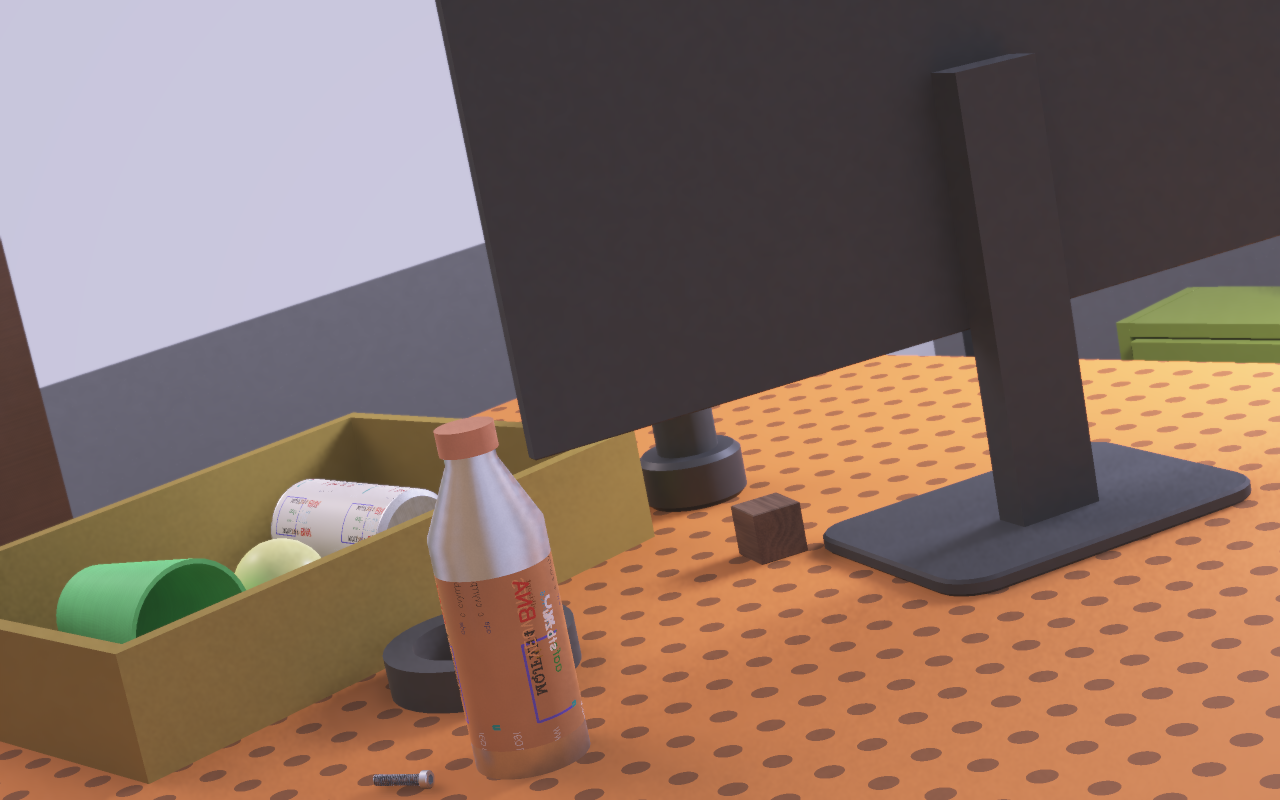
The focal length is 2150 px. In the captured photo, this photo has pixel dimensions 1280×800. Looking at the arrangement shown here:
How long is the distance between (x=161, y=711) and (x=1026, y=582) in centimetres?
48.1

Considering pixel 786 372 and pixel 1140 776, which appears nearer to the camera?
pixel 1140 776

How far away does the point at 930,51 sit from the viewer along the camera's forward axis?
1227mm

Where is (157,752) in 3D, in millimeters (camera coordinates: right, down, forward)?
(-260, 190, 1156)

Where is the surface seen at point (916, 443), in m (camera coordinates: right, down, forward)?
(0.196, 0.031, 1.522)

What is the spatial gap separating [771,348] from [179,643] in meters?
0.364

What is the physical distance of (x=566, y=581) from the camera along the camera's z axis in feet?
4.470

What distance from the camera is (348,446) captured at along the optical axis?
1601 mm

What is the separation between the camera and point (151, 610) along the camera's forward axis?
1340 mm

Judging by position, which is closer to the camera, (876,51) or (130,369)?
(876,51)

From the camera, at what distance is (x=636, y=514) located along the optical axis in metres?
1.408

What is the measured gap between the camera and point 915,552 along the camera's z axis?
125.8cm

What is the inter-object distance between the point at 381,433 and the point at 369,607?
1.118 ft

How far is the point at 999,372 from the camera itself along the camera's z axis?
124.5cm

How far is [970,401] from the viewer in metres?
1.606

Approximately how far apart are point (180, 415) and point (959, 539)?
4.249 metres
